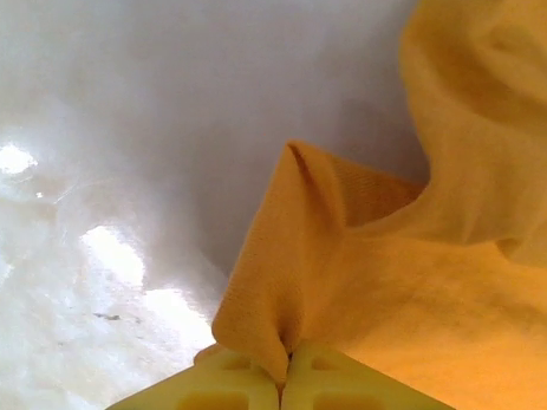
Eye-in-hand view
Judging by eye, the orange cloth seen at <474, 265> is 12.4 cm from the camera.
The spot at <64, 32> appears at a camera distance of 10.5 cm.
In camera coordinates, the spot at <235, 372> has a depth of 7.8 cm.
The range from the camera to the spot at <468, 108> is 11.2 cm.
The distance between the camera and the spot at <336, 5> comes out to 10.8 cm.
In camera coordinates, the spot at <64, 214> has a depth of 11.7 cm.
